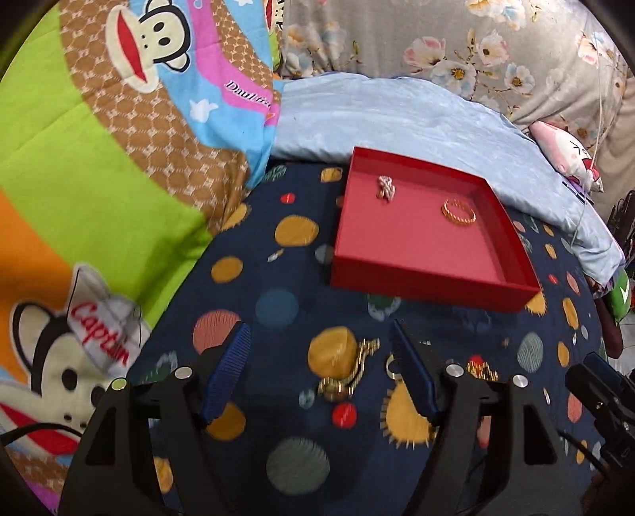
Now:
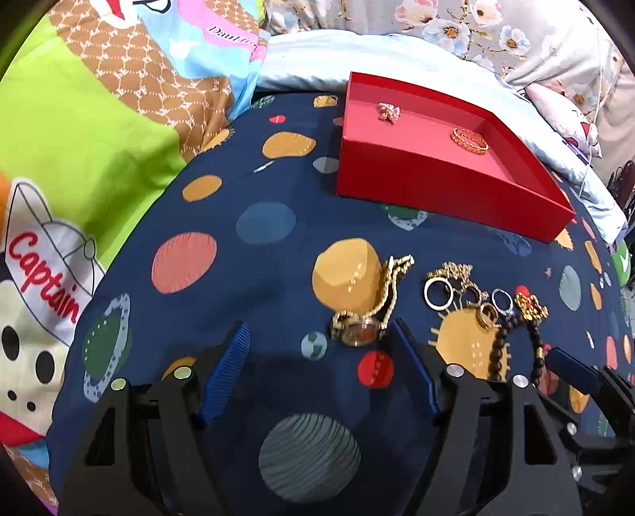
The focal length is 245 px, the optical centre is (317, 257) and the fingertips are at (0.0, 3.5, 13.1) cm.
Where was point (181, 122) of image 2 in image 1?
[206, 202]
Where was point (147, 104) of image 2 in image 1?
[175, 182]
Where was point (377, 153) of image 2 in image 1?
[359, 265]
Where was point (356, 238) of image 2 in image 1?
[340, 326]
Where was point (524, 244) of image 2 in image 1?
[485, 321]
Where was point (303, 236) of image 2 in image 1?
[303, 323]
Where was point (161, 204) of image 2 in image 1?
[194, 280]
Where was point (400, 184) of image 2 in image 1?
[378, 283]
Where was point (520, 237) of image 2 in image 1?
[485, 313]
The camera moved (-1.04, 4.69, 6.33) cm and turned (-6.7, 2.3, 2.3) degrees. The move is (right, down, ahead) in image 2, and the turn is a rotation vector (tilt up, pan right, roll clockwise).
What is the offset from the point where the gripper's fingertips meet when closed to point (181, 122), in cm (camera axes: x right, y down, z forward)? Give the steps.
In image 1: (206, 202)
Lens distortion: too large to triangulate
Depth ≈ 19.7 cm
Right of the camera ≈ -14.1 cm
Down from the camera ≈ -14.1 cm
Offset = (right, down, depth) - fingertips = (-14.1, -14.1, 19.7) - (0.0, 3.5, 13.1) = (-14.1, -17.6, 6.6) cm
If I closed now, would that point be between the fingertips? no
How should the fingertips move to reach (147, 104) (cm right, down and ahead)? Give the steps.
In image 1: (175, 182)
Lens distortion: too large to triangulate
Depth ≈ 17.0 cm
Right of the camera ≈ -17.7 cm
Down from the camera ≈ -16.0 cm
Offset = (right, down, depth) - fingertips = (-17.7, -16.0, 17.0) - (0.0, 3.5, 13.1) = (-17.7, -19.5, 3.9) cm
If I closed now, would that point be between the fingertips? no
